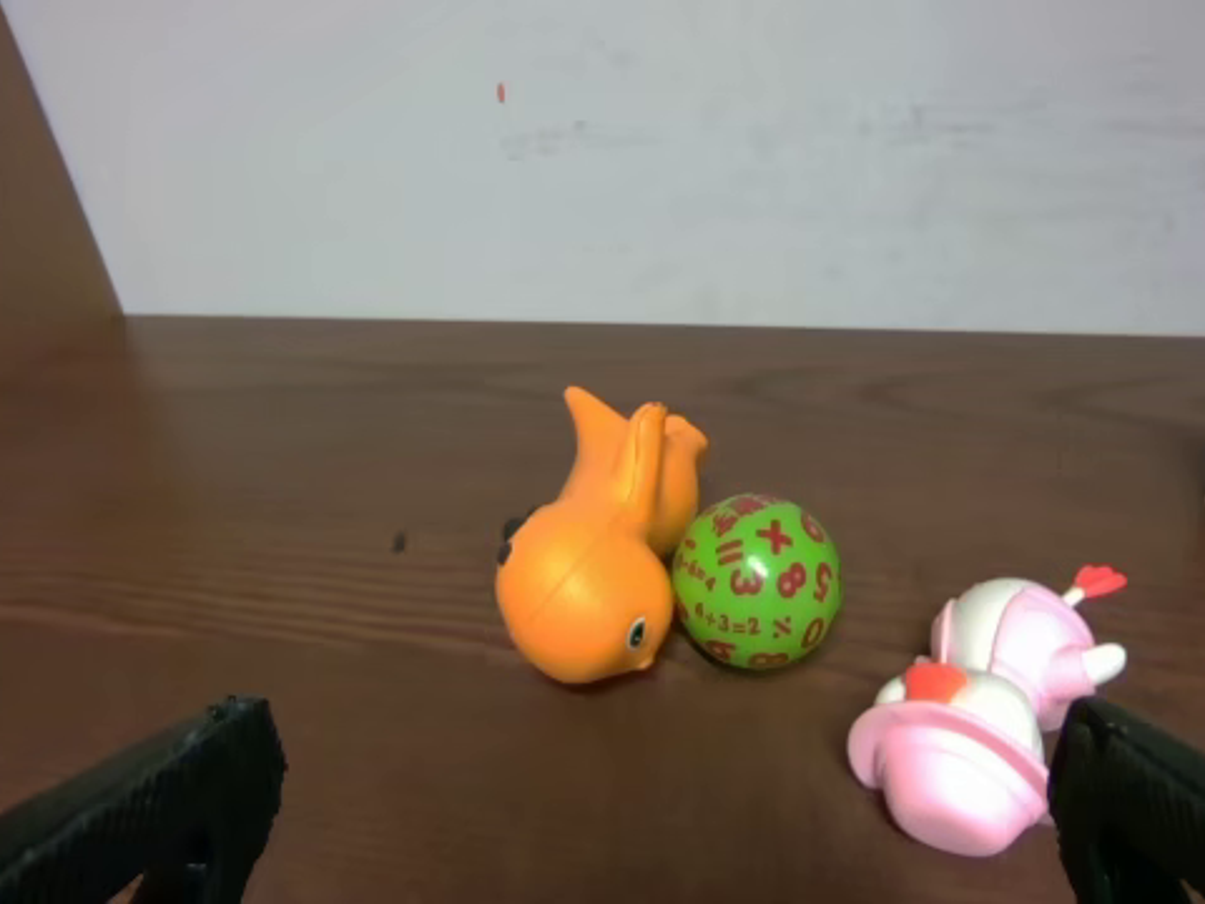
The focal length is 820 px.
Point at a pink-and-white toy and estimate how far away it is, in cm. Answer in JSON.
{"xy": [985, 704], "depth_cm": 24.8}
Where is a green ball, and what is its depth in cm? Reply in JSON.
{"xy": [754, 583], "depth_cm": 29.5}
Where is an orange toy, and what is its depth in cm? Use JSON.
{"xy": [583, 566], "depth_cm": 29.8}
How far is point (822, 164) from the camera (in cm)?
56.0
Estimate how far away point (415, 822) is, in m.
0.275
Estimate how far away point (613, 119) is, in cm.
56.8
